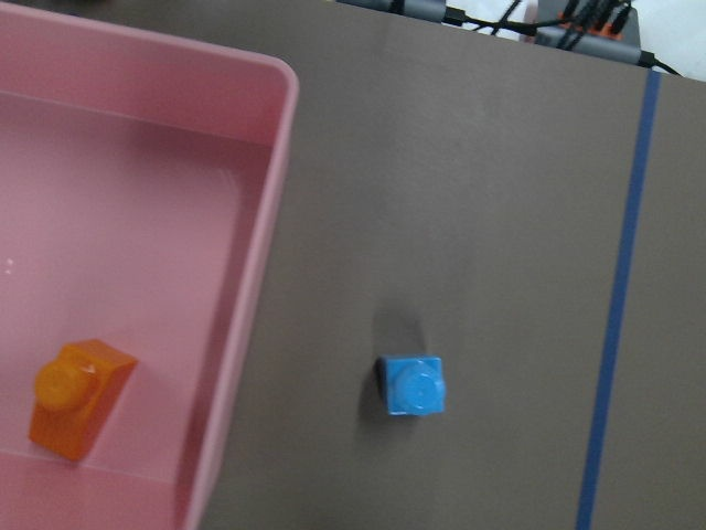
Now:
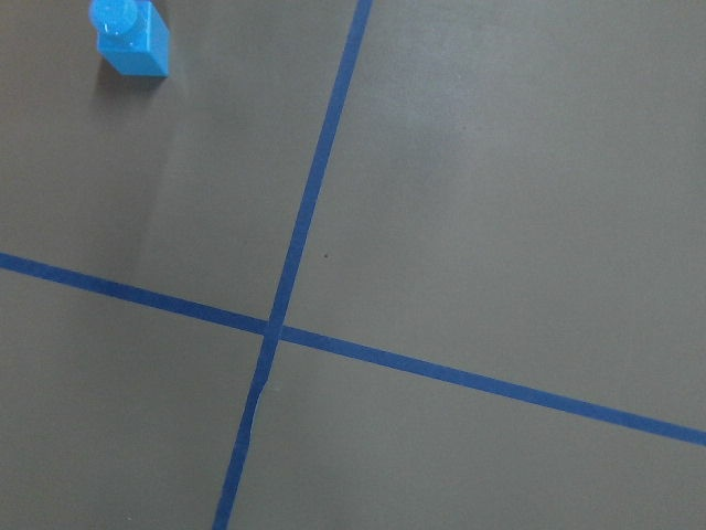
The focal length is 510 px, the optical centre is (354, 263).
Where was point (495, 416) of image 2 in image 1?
out of view
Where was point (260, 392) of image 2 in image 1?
out of view
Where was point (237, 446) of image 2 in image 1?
out of view
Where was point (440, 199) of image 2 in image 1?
out of view
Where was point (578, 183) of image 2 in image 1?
out of view
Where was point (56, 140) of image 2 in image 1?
[323, 484]
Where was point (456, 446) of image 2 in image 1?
out of view
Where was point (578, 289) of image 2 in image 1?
out of view
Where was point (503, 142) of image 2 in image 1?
out of view
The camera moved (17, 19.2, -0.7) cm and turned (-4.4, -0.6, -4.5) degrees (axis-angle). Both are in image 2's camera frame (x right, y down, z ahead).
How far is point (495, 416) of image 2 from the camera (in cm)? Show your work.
In image 1: out of view, so can't triangulate
Depth by eye ≈ 35.0 cm
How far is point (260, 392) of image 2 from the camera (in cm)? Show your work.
In image 1: out of view, so can't triangulate
Depth by eye ≈ 34.0 cm
